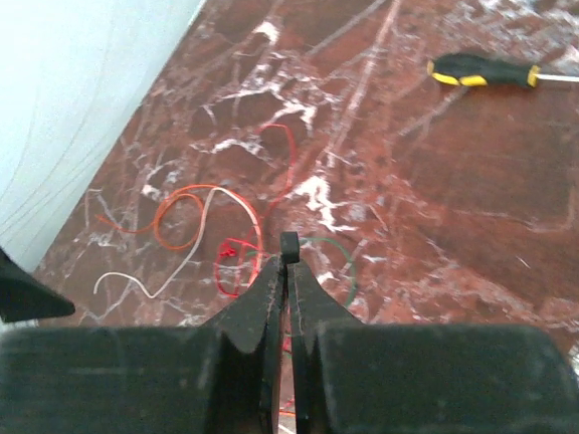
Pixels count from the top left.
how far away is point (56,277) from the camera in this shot It's 656 mm away.
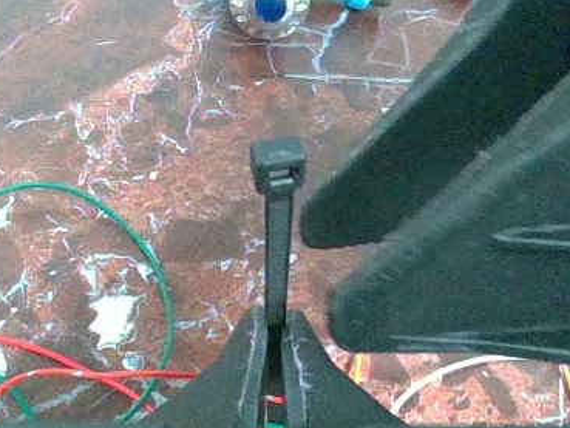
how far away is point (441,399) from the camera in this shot It's 211 mm away.
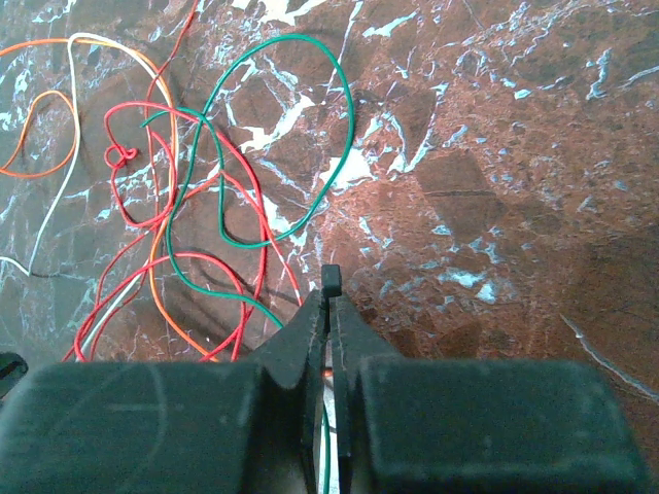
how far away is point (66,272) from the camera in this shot It's 266 mm away.
